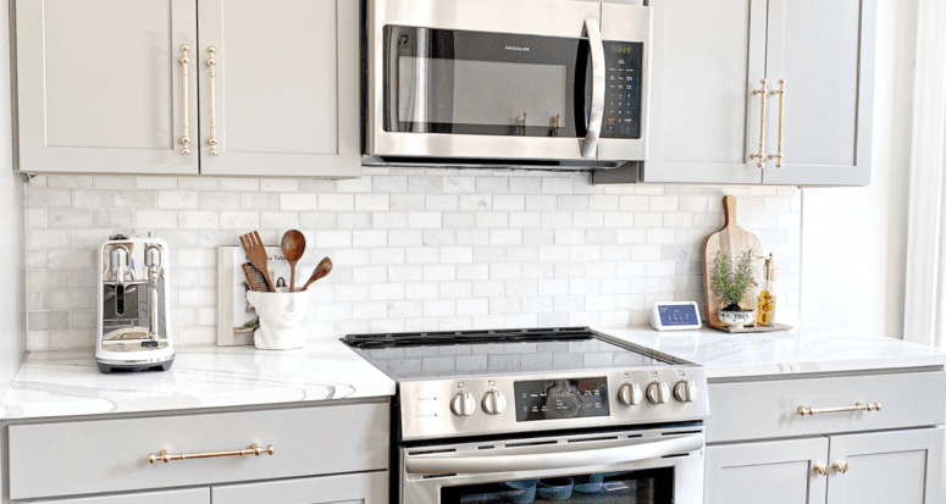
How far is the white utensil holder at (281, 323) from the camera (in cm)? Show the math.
Opposite edges: (247, 299), (308, 299)
Physical size ≈ 17.6 cm
Size in the image = 308 - 247 = 61 px
Focal length ≈ 830 px
Depth = focal length × physical size / size in the image = 830 × 17.6 / 61 = 239.5 cm
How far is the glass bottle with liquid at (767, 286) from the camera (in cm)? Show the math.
Opposite edges: (770, 253), (767, 326)
Physical size ≈ 25.7 cm
Size in the image = √((770 - 767)² + (326 - 253)²) = 73 px
Depth = focal length × physical size / size in the image = 830 × 25.7 / 73 = 292.2 cm
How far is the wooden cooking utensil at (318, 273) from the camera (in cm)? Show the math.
Opposite edges: (330, 258), (301, 291)
Physical size ≈ 13.0 cm
Size in the image = √((330 - 301)² + (291 - 258)²) = 44 px
Depth = focal length × physical size / size in the image = 830 × 13.0 / 44 = 245.2 cm
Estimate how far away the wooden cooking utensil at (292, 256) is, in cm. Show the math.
Opposite edges: (293, 229), (293, 292)
Physical size ≈ 18.5 cm
Size in the image = 292 - 229 = 63 px
Depth = focal length × physical size / size in the image = 830 × 18.5 / 63 = 243.7 cm
